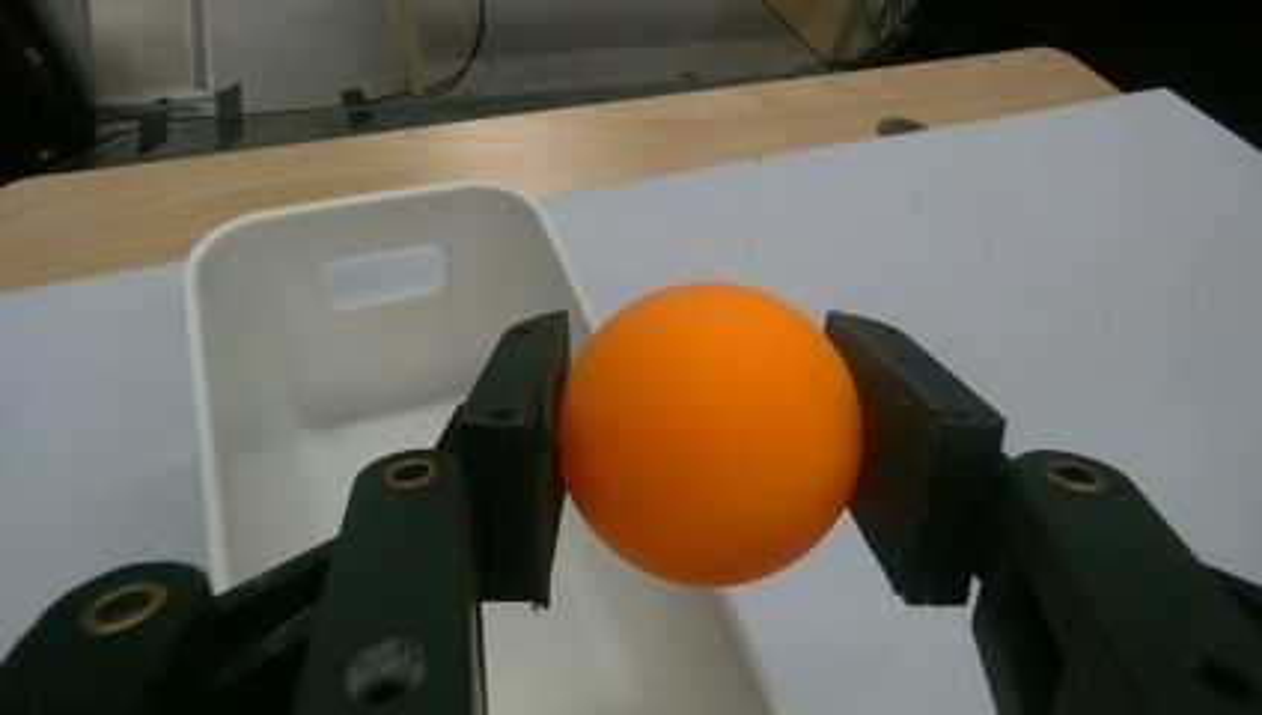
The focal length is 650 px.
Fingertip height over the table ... 14.2 cm
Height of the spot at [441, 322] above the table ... 4.2 cm
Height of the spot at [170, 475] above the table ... 0.0 cm
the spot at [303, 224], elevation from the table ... 9.4 cm
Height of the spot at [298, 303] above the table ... 6.3 cm
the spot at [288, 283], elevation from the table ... 7.2 cm
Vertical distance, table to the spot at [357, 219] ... 9.2 cm
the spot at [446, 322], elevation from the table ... 4.2 cm
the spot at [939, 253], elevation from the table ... 0.0 cm
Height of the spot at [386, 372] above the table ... 2.3 cm
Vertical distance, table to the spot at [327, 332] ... 4.8 cm
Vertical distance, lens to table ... 23.5 cm
